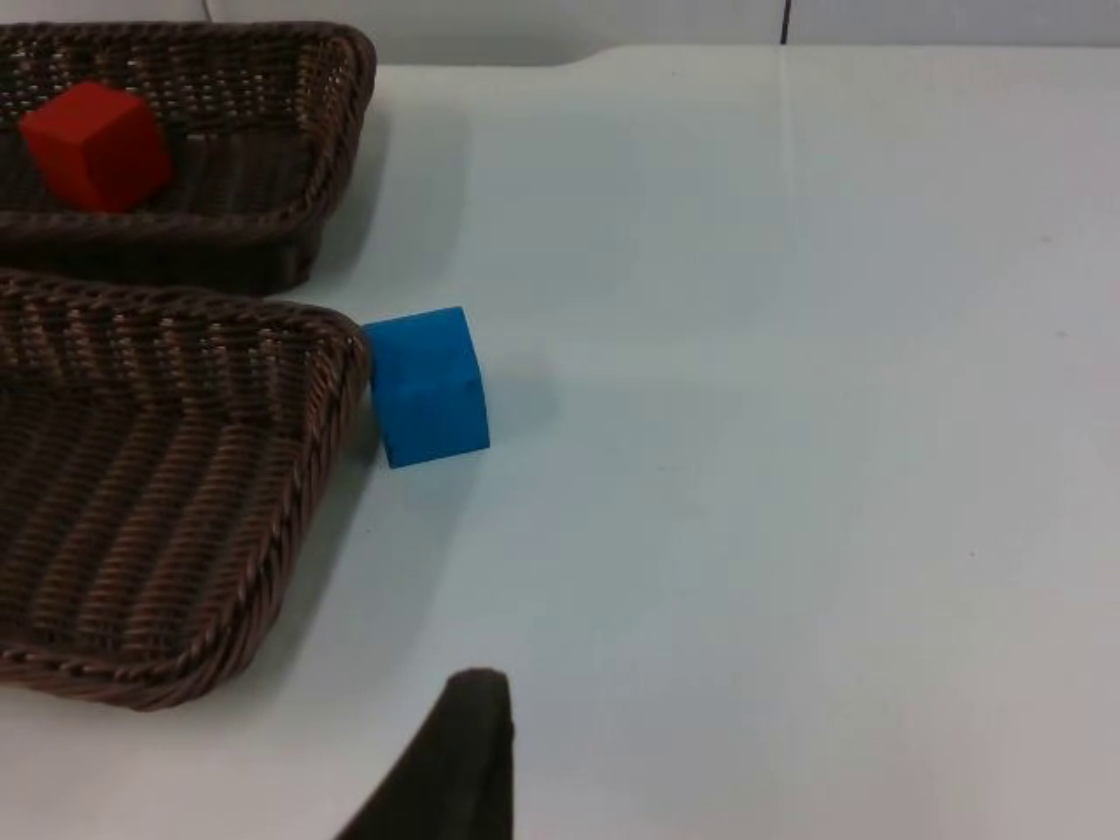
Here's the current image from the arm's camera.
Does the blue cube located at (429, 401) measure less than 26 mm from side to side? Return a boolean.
false
